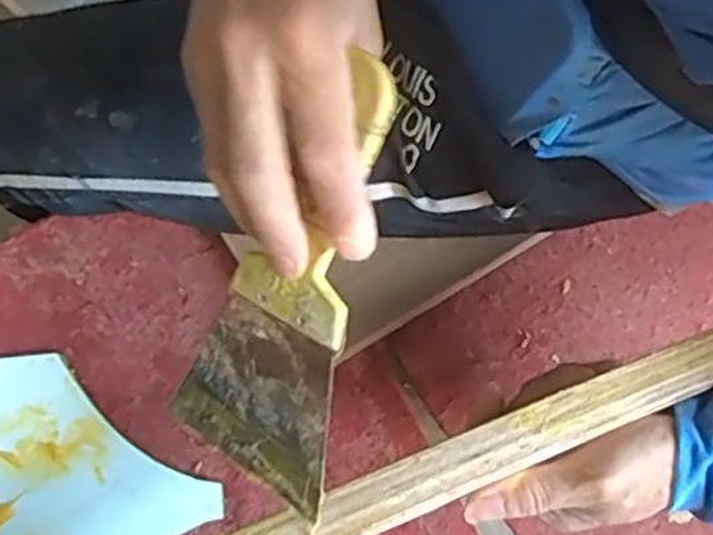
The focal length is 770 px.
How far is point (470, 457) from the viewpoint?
357 millimetres

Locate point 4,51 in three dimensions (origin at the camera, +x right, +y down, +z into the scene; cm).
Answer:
(-22.1, -13.5, 48.3)

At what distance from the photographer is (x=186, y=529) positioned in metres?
0.466

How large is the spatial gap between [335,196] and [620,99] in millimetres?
153

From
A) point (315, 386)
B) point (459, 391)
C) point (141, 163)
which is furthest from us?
point (459, 391)

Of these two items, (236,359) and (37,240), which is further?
(37,240)

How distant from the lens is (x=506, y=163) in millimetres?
379

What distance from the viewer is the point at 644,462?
355 mm

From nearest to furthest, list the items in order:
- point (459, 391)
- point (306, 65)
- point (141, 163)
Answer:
point (306, 65), point (141, 163), point (459, 391)

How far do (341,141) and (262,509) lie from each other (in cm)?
27.2

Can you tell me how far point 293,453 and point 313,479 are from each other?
15 millimetres

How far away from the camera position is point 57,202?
1.682 ft

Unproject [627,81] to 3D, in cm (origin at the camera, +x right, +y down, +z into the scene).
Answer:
(12.4, -8.5, 35.9)

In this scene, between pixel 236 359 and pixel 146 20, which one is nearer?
pixel 236 359

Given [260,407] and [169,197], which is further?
[169,197]

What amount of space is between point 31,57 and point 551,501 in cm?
39.6

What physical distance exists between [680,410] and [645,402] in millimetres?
18

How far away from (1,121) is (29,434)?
0.198 m

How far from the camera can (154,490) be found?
0.468m

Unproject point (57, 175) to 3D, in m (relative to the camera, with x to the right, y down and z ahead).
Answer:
(-0.189, -0.058, 0.483)

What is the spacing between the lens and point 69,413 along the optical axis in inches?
18.98

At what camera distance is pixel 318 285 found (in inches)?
12.97

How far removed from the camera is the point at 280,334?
34.8 centimetres
